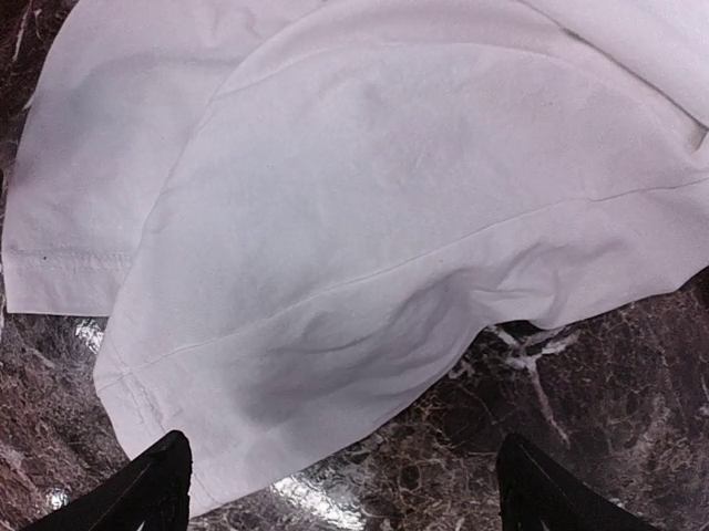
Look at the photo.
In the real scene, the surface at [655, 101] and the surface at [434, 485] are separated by 19.5 cm, point to point.
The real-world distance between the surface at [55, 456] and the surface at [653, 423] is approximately 29.1 cm.
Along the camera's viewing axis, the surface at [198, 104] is 14.0 cm out.
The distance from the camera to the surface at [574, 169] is 12.4 cm.
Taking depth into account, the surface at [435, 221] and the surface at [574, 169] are 6.6 cm apart.
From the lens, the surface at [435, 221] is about 11.3 cm away.
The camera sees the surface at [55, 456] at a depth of 13.6 cm.
